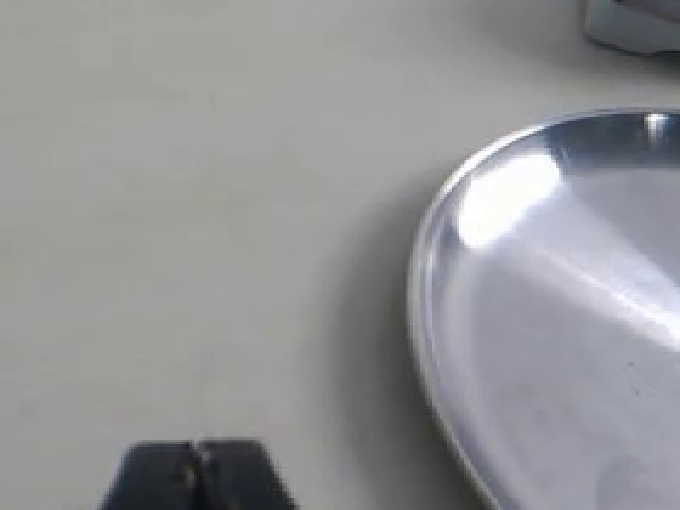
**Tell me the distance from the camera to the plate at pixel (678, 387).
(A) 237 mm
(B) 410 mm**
B

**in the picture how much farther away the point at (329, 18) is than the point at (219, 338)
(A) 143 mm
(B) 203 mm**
A

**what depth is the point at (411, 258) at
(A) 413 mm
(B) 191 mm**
A

